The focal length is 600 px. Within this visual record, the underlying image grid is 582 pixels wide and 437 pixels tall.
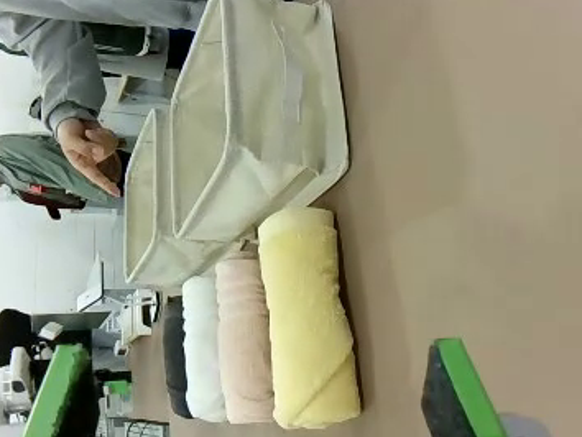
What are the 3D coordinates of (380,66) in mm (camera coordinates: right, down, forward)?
(87, -145, 553)

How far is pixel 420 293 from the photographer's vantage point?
481 mm

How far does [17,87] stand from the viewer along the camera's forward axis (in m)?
5.22

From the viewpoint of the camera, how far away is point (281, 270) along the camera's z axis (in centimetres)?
57.6

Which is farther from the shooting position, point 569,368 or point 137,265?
point 137,265

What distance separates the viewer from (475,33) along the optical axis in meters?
0.43

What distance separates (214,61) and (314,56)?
19.0 centimetres

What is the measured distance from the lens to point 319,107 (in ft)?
1.98

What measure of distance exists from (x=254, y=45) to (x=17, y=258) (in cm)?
481.7

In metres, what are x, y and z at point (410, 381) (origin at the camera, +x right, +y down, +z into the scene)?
(0.101, 0.138, 0.483)

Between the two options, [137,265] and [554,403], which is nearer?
[554,403]

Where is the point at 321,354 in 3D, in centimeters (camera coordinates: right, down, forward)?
(2.8, 12.4, 53.6)

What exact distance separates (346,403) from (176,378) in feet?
1.74

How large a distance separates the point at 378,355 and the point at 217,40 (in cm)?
42.6

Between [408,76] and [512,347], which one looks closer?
[512,347]

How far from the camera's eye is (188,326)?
0.84 m

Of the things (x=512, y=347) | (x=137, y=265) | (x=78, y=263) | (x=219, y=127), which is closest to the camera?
(x=512, y=347)

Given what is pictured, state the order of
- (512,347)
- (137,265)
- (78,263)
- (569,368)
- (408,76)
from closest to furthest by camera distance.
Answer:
1. (569,368)
2. (512,347)
3. (408,76)
4. (137,265)
5. (78,263)

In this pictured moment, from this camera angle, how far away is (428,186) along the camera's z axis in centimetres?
47.9

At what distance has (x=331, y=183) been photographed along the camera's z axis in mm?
609

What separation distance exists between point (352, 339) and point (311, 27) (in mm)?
341

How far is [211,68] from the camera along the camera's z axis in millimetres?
772

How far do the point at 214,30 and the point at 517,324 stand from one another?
497 mm
